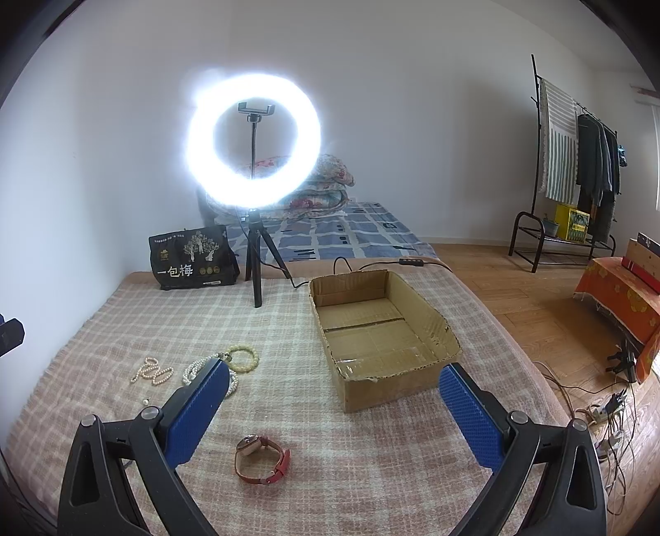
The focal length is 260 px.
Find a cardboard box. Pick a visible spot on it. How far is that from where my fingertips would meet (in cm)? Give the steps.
Where the fingertips would meet: pixel (334, 356), depth ~ 12.9 cm
Cardboard box: pixel (388, 345), depth ~ 38.9 cm
Forward = object depth - fingertip depth = 38.9 - 12.9 = 26.0 cm
Right of the fingertips ~ 8.8 cm
Down from the fingertips ~ 5.7 cm
Total distance = sqrt(forward**2 + right**2 + down**2) = sqrt(26.0**2 + 8.8**2 + 5.7**2) = 28.0 cm
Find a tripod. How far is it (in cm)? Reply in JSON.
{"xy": [258, 231], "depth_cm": 51.6}
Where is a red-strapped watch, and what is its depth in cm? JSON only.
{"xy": [251, 443], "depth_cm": 22.8}
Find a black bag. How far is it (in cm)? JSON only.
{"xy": [196, 257], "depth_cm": 55.8}
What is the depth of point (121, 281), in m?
0.587
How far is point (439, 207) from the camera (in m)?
1.700
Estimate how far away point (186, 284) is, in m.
0.571
